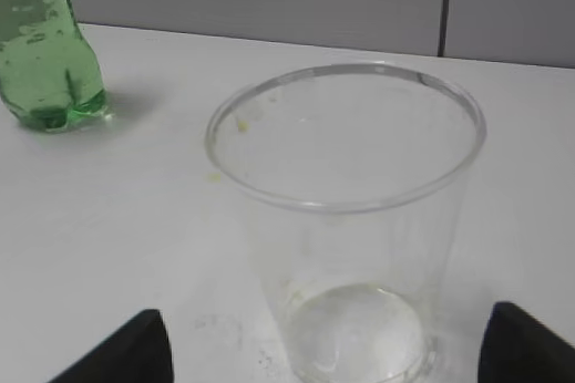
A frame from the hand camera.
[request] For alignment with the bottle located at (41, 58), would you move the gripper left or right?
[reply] left
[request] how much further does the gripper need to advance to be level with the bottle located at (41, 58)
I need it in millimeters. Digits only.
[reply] 234
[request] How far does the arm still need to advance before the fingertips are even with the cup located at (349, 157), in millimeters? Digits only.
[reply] 99
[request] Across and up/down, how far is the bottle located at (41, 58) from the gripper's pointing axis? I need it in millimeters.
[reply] 159 to the left, then 38 up
